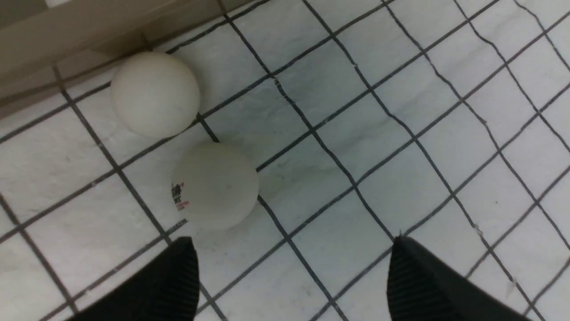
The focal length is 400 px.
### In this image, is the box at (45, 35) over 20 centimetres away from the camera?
No

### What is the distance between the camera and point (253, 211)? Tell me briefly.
From the viewpoint of this photo, point (253, 211) is 20.6 centimetres away.

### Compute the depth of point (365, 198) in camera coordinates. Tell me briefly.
Point (365, 198) is at a depth of 22.4 centimetres.

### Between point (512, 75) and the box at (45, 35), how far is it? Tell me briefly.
The vector from the box at (45, 35) to point (512, 75) has a length of 27.4 centimetres.

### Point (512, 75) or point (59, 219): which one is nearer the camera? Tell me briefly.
Comparing point (512, 75) with point (59, 219), the nearer to the camera is point (59, 219).

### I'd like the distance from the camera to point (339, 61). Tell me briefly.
The depth of point (339, 61) is 24.2 centimetres.

